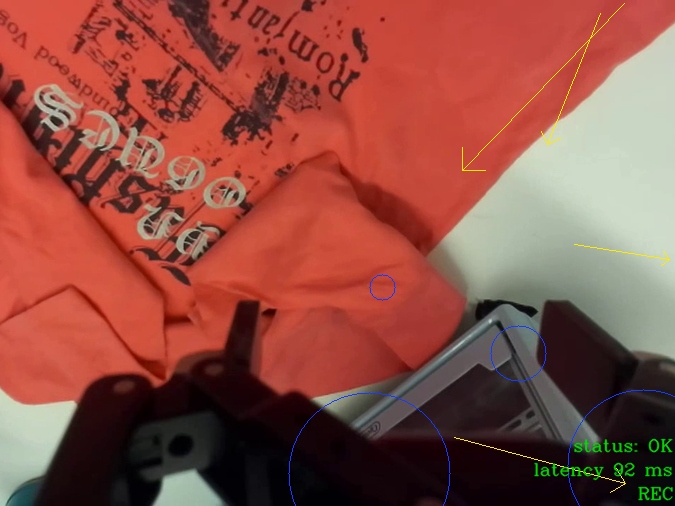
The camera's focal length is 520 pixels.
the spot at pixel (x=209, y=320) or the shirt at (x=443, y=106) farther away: spot at pixel (x=209, y=320)
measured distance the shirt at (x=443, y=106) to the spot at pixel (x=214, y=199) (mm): 149
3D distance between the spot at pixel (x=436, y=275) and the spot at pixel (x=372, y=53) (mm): 143
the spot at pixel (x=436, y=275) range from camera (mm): 340
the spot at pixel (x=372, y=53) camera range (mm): 285
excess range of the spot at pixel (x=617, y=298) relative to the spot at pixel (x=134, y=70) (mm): 117
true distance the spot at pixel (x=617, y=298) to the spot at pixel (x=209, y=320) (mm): 296
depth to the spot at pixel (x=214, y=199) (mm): 322
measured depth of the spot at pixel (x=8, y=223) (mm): 305
